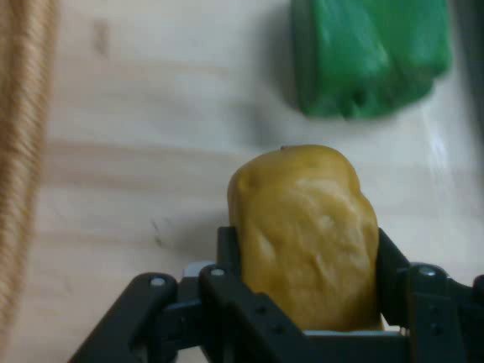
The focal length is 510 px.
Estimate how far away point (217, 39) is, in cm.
27.9
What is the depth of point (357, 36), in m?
0.219
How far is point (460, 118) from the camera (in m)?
0.271
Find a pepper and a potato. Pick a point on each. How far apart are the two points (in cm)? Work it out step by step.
Pepper: at (370, 39), depth ≈ 21.8 cm
Potato: at (302, 220), depth ≈ 15.7 cm
Difference in the image plane ≈ 8.0 cm
Depth difference = 21.8 − 15.7 = 6.1 cm
Distance = √(difference in the image plane² + depth difference²) = √(8.0² + 6.1²) = 10.1 cm
